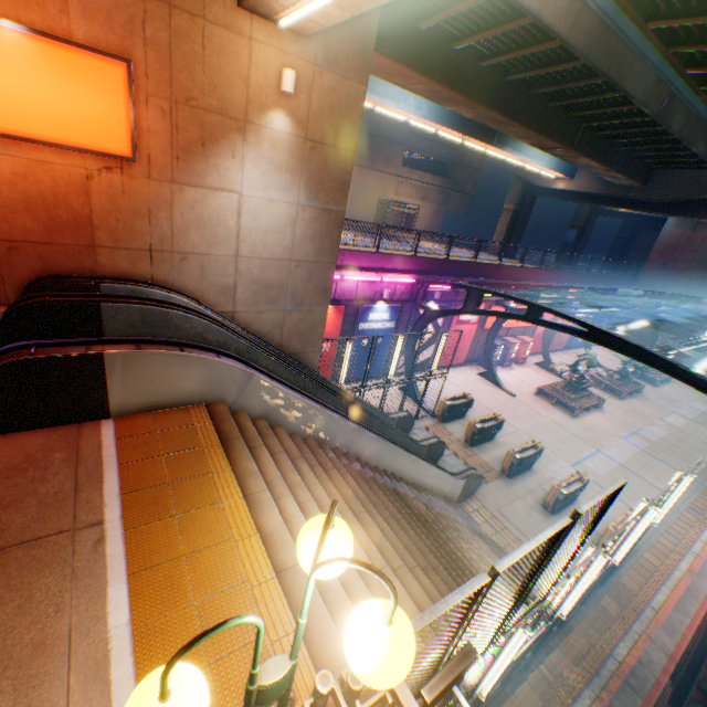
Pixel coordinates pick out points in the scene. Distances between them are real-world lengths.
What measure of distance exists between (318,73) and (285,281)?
196 inches

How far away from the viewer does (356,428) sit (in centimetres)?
790

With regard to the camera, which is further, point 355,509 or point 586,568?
point 586,568

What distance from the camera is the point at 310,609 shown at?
3217mm

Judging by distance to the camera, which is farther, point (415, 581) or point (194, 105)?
point (194, 105)

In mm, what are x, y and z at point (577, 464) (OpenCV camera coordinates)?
(10708, 5315, 16922)

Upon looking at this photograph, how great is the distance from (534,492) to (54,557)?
15711mm

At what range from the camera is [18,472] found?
3873 mm

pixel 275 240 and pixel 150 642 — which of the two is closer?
pixel 150 642

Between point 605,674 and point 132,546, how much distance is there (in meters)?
12.0

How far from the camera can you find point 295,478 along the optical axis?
519 cm

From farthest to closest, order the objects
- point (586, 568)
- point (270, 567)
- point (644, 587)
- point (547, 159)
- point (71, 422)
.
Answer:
point (547, 159)
point (644, 587)
point (586, 568)
point (71, 422)
point (270, 567)

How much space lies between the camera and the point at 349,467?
24.0 feet

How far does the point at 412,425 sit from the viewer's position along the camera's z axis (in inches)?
644

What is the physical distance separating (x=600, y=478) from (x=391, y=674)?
1926cm

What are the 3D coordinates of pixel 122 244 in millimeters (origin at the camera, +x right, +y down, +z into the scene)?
(-5056, -2377, 7723)

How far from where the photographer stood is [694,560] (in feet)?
42.5

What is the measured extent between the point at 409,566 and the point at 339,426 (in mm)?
2994

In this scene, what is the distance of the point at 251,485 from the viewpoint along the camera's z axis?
4.33 meters

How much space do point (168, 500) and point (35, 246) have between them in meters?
6.43

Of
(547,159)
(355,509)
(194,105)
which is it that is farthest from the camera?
(547,159)

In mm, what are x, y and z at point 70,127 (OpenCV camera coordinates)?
(-5097, -4064, 6359)

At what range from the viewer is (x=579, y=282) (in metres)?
28.9
